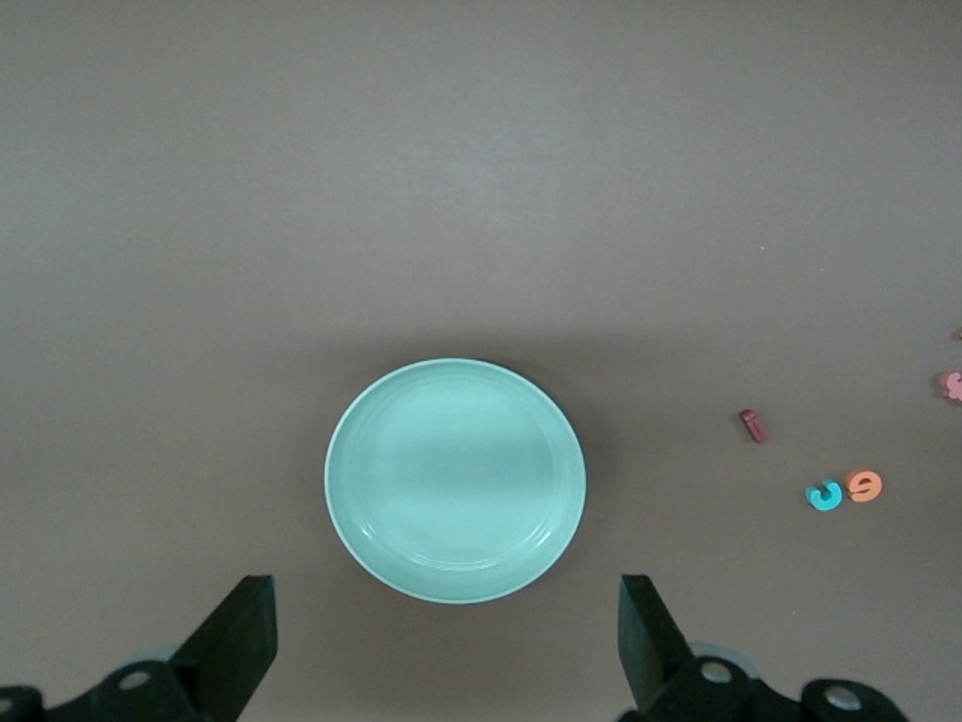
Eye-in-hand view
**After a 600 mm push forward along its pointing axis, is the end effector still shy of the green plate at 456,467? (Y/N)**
N

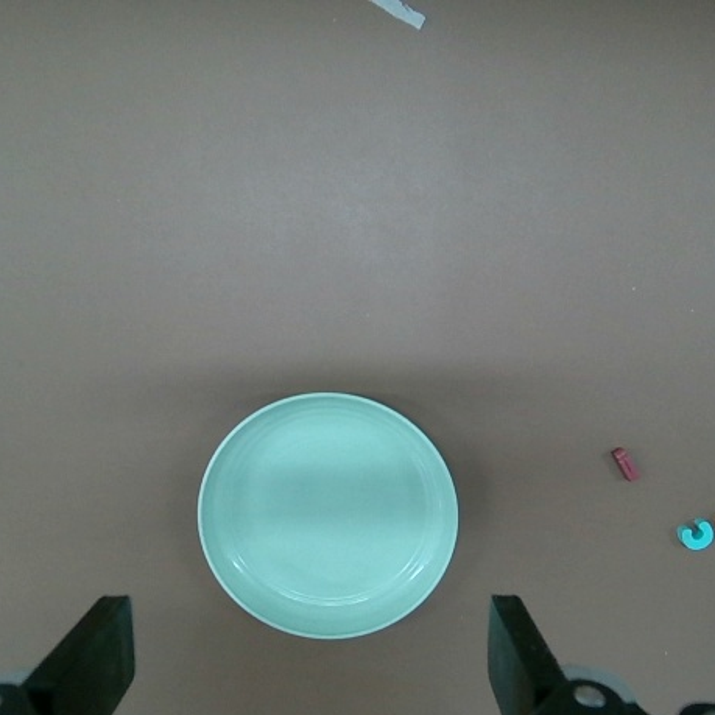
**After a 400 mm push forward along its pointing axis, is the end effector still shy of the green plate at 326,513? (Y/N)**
N

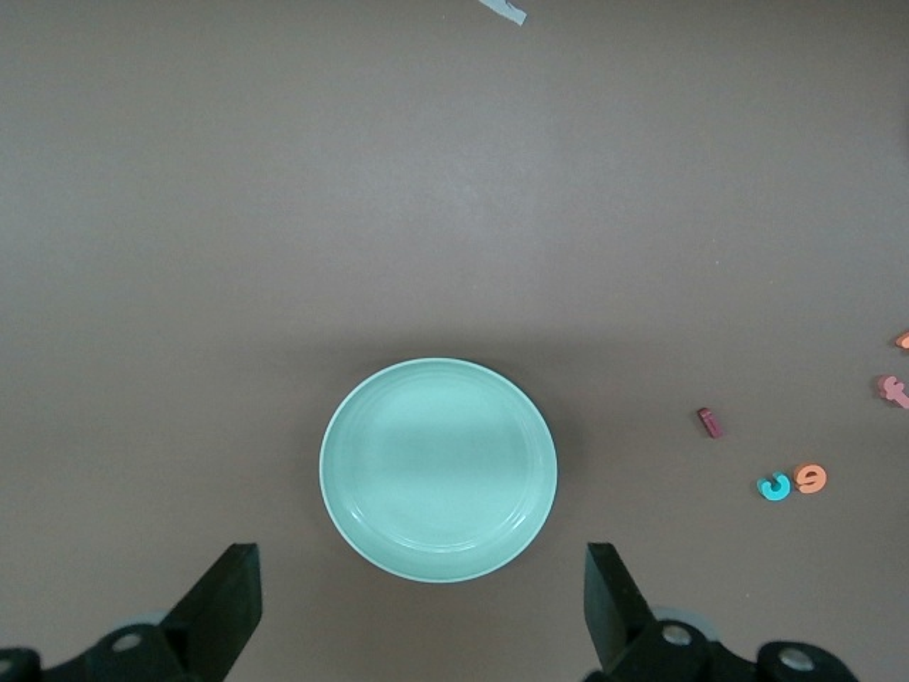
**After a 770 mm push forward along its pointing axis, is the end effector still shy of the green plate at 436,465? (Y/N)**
N

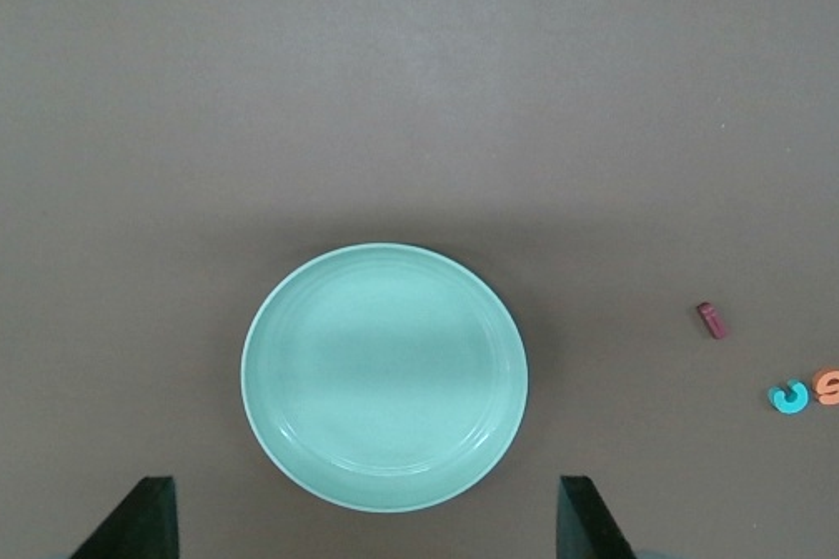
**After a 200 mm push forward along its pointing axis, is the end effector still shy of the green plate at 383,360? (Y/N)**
Y

